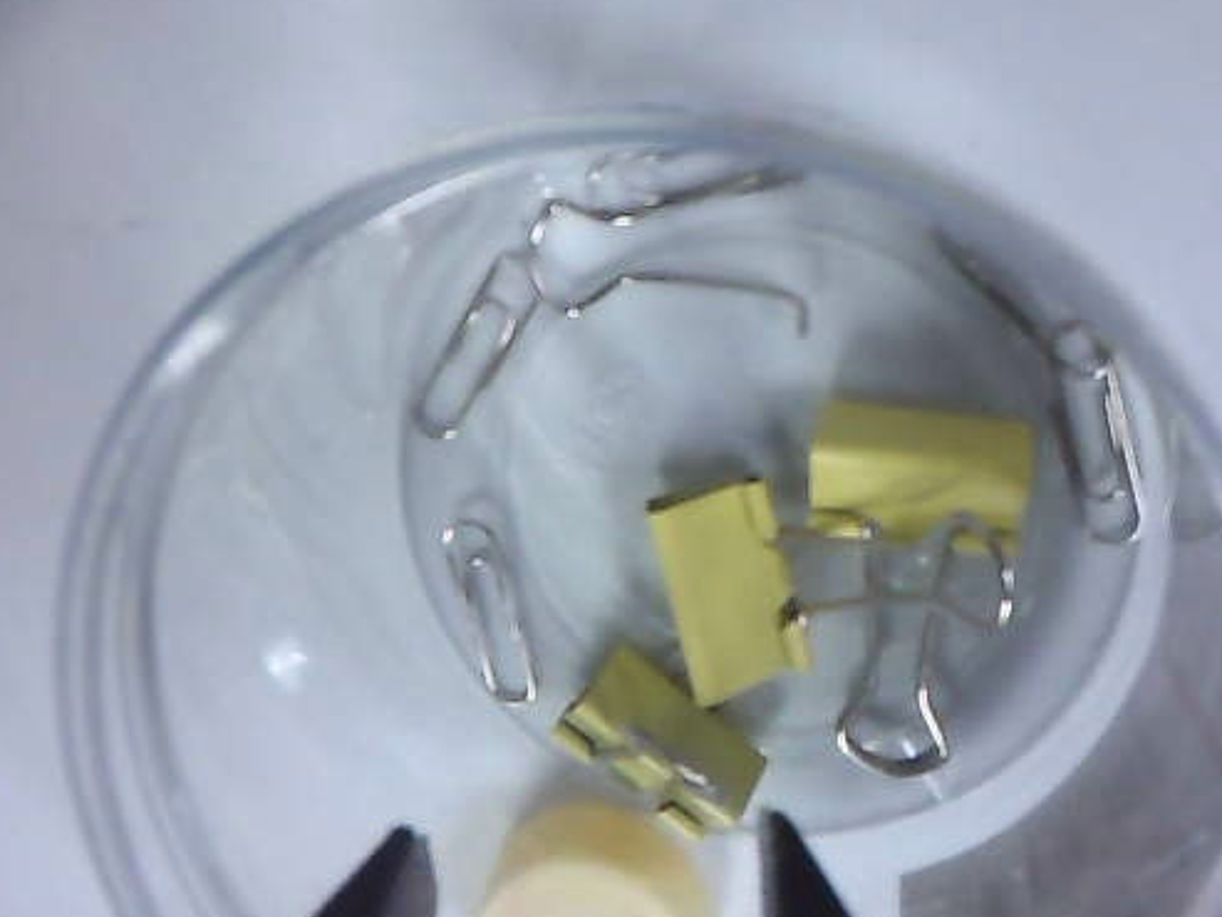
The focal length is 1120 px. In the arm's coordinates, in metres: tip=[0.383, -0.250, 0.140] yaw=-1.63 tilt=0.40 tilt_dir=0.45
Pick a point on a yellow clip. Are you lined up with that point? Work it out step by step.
Yellow clip: at (630, 722)
Spot straight below the gripper: (703, 657)
Error right in the image ~ -0.010 m
Error up in the image ~ -0.012 m
Image right, in the arm's axes = (cos(yaw), sin(yaw)) = (cos(-1.63), sin(-1.63)) = (-0.059, -0.998)
Image up, in the arm's axes = (-sin(yaw), cos(yaw)) = (0.998, -0.059)
Move = error right * image right + error up * image up = -0.010 * (-0.059, -0.998) + (-0.012) * (0.998, -0.059) = (-0.011, 0.011) m
New position = tip + move = (0.383, -0.250) + (-0.011, 0.011) = (0.372, -0.239) m
Length of the move = sqrt((-0.011)**2 + 0.011**2) = 0.016 m
Lined up (within 0.02 m)? 0.016 < 0.02, so yes
